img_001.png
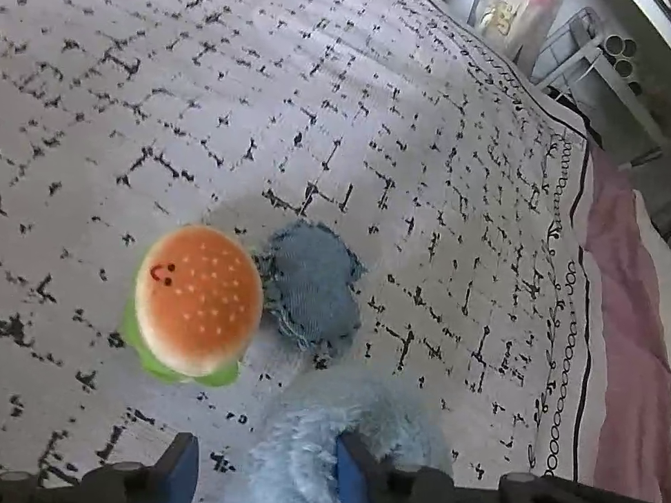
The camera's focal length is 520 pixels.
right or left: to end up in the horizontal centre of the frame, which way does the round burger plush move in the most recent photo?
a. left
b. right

b.

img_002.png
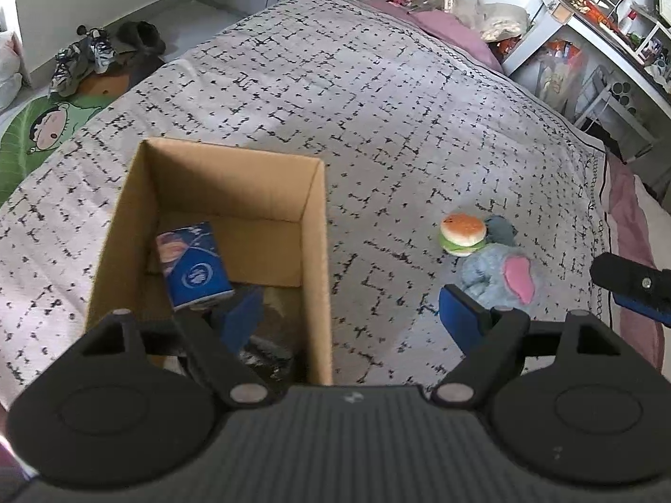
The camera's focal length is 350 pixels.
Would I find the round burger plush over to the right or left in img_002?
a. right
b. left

a.

